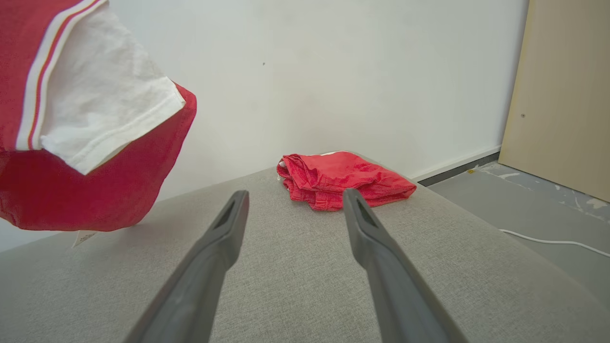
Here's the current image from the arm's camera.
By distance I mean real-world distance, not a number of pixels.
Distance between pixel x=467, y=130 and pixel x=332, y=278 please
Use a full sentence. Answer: The actual distance between pixel x=467, y=130 and pixel x=332, y=278 is close to 925 mm.
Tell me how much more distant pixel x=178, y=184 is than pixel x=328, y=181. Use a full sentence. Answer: Taking pixel x=328, y=181 as the reference, pixel x=178, y=184 is farther away by 312 mm.
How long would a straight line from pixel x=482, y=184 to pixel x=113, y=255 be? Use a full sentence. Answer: A straight line from pixel x=482, y=184 to pixel x=113, y=255 would be 1163 mm long.
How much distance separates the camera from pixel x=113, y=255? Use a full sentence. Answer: Pixel x=113, y=255 sits 302 mm from the camera.
